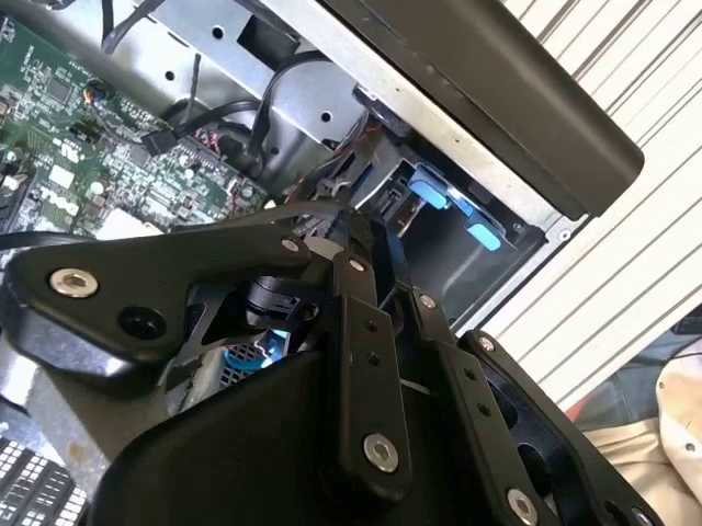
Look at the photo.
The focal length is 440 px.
Q1. Please tell me the depth of the spot at pixel (523,159) as seen from the camera.
A1. It's roughly 6.3 in from the lens.

Q2. How far off is the spot at pixel (181,82) from whoever took this picture?
A2. Close to 11.3 in.

Q3. depth check: the spot at pixel (225,368) vs the spot at pixel (149,390), which is farther
A3. The spot at pixel (225,368) is further away.

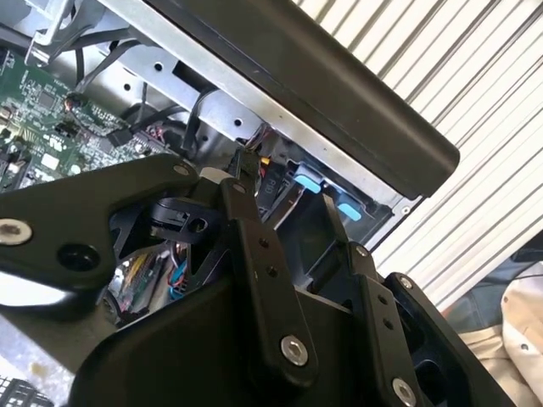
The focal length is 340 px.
Q4. Please tell me the depth of the spot at pixel (373,362) as seen from the camera.
A4. It's roughly 2.8 in from the lens.

Q5. How far off is the spot at pixel (51,261) from whoever took this picture?
A5. Close to 2.3 in.

Q6. depth check: the spot at pixel (506,63) vs the spot at pixel (399,205), which is farther
A6. The spot at pixel (506,63) is further away.

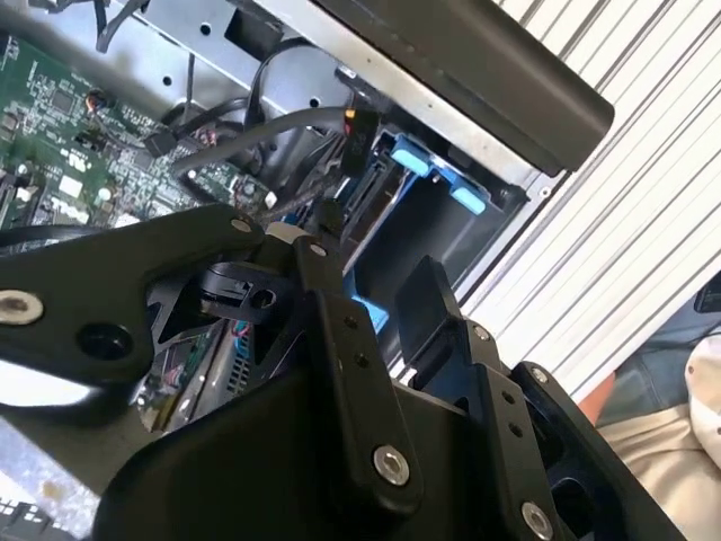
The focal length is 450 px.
Q7. Please tell me the depth of the spot at pixel (576,523) as seen from the camera.
A7. It's roughly 3.5 in from the lens.

Q8. How far off is the spot at pixel (648,415) from whoever took this picture?
A8. Close to 25.4 in.

Q9. depth check: the spot at pixel (659,21) vs the spot at pixel (292,179), which is farther
A9. The spot at pixel (659,21) is further away.

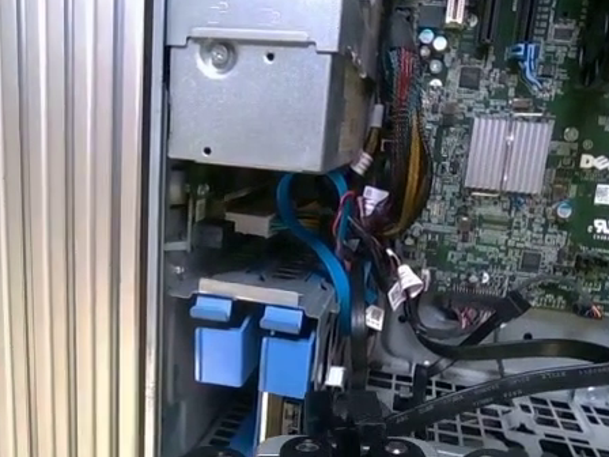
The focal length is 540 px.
Q10. Please tell me the depth of the spot at pixel (534,201) as seen from the camera.
A10. It's roughly 12.8 in from the lens.

Q11. How far off is the spot at pixel (36,431) from whoever took this picture?
A11. Close to 17.9 in.

Q12. depth check: the spot at pixel (123,34) vs the spot at pixel (341,101), which is farther
A12. The spot at pixel (123,34) is further away.

